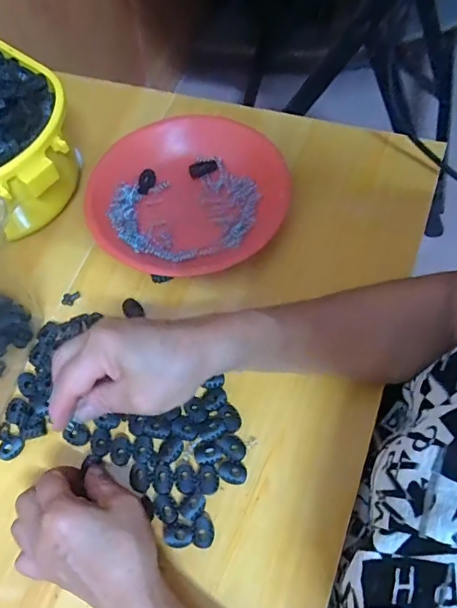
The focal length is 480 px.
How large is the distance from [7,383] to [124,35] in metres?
1.004

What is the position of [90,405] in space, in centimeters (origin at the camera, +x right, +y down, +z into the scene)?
(-9.4, 6.9, 30.9)

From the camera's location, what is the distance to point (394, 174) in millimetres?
503

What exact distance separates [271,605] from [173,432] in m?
0.144

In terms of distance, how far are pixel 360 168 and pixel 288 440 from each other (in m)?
0.280

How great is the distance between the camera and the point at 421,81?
1.330m

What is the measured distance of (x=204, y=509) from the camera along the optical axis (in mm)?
352

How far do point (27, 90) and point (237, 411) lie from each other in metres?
0.332

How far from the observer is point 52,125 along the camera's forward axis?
0.411 meters

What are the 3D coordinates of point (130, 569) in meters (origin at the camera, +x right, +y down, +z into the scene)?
(-0.062, 0.167, 0.280)

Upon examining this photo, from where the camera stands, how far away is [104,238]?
17.49 inches

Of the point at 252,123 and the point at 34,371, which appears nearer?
the point at 34,371

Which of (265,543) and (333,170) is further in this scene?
(333,170)

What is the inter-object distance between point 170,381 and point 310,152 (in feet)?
1.002

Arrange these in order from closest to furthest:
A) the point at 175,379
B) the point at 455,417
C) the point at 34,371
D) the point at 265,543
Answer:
the point at 455,417
the point at 175,379
the point at 265,543
the point at 34,371

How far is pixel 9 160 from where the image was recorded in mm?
398

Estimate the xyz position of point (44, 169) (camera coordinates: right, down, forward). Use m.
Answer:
(-0.160, -0.116, 0.407)

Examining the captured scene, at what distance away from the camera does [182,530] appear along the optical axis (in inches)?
13.47

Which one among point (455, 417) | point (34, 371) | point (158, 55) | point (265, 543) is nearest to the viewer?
point (455, 417)

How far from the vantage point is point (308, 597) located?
33.8 centimetres

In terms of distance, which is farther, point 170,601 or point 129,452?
point 129,452

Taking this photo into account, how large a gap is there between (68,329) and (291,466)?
230mm

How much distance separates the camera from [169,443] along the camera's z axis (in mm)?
376
